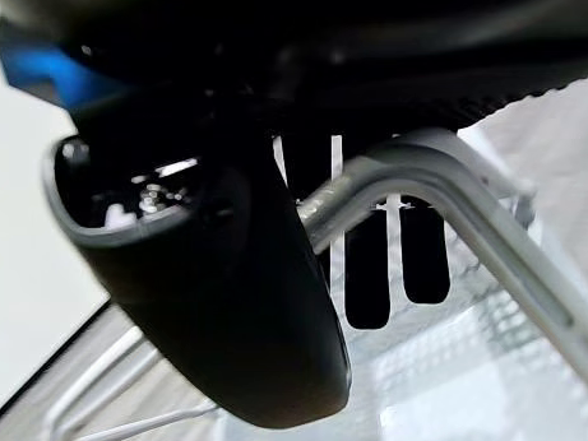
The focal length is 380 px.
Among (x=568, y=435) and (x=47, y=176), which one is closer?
(x=47, y=176)

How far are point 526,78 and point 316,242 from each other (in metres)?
0.048

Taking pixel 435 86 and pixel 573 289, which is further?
pixel 573 289

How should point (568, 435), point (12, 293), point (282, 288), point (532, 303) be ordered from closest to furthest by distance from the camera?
point (282, 288) → point (532, 303) → point (568, 435) → point (12, 293)

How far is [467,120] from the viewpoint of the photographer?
0.246 ft

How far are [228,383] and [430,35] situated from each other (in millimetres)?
63

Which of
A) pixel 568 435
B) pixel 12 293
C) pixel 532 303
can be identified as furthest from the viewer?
pixel 12 293

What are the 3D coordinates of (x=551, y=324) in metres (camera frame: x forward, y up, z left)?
(0.100, -0.029, -0.073)

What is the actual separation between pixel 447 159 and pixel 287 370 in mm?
50

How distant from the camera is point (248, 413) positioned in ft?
0.227

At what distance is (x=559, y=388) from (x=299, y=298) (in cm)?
28.1

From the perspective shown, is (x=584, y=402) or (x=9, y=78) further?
(x=584, y=402)

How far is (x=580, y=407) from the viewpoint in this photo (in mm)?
233

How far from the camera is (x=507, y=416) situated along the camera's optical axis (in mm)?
251

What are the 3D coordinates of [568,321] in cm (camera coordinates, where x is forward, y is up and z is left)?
(10.0, -2.9, -7.8)

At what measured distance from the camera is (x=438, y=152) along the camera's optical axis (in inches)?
2.96

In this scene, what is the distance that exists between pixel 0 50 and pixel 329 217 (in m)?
0.058

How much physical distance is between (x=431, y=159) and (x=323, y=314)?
3.7 centimetres

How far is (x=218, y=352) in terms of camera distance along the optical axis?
62mm

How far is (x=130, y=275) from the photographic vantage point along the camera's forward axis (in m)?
0.057

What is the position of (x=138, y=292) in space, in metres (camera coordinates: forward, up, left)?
(0.058, -0.011, 0.023)

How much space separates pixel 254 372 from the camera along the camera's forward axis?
0.211ft

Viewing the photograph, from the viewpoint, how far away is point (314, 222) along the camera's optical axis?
0.269 feet
